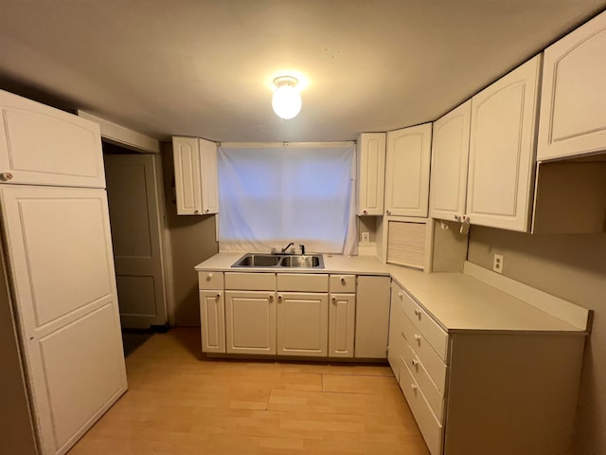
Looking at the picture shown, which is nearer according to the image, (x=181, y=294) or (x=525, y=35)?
(x=525, y=35)

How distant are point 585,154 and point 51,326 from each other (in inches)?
104

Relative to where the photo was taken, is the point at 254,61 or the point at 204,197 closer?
the point at 254,61

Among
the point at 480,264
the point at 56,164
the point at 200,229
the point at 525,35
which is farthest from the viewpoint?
the point at 200,229

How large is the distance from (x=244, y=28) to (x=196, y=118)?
1.19 meters

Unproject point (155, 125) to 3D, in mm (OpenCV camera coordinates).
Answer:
(-1277, -883, 2176)

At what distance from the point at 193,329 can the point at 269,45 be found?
2977 millimetres

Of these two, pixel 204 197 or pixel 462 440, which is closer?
pixel 462 440

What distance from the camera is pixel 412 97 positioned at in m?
1.58

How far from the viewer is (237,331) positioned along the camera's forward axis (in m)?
2.32

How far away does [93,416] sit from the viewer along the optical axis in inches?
65.7

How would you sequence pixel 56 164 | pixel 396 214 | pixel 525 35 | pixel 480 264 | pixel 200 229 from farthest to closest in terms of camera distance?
pixel 200 229 → pixel 396 214 → pixel 480 264 → pixel 56 164 → pixel 525 35

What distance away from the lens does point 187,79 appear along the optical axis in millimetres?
1329

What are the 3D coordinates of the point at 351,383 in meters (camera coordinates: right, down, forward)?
(0.41, 1.30, 2.09)

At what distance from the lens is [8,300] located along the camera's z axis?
1250mm

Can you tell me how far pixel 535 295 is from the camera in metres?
1.46

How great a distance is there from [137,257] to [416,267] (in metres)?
2.94

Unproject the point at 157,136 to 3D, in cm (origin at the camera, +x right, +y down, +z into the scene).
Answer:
(-147, -93, 254)

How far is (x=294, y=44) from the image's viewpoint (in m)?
1.05

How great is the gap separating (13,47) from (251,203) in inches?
75.9

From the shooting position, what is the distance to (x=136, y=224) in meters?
2.79

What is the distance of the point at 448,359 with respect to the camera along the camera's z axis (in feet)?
4.24

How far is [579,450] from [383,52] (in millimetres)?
2130
